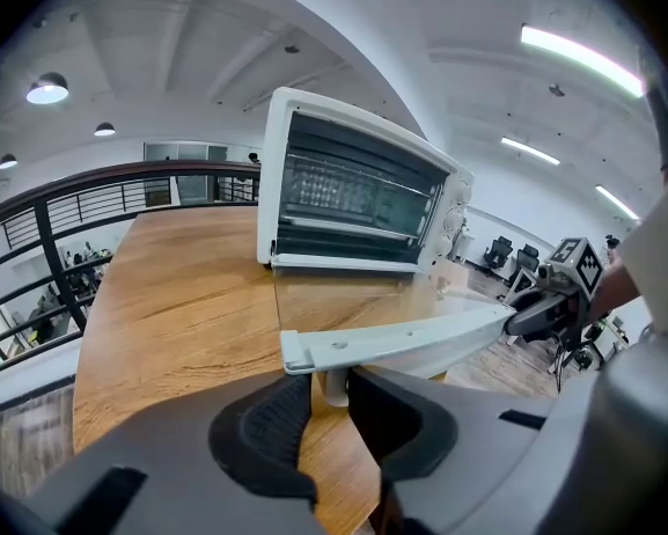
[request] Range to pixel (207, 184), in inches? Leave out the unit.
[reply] 164
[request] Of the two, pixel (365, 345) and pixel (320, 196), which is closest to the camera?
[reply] pixel (365, 345)
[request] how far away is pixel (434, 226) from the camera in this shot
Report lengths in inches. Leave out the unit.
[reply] 14
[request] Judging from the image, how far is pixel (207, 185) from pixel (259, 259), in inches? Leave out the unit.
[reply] 230
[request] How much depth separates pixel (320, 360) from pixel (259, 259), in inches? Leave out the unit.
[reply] 6
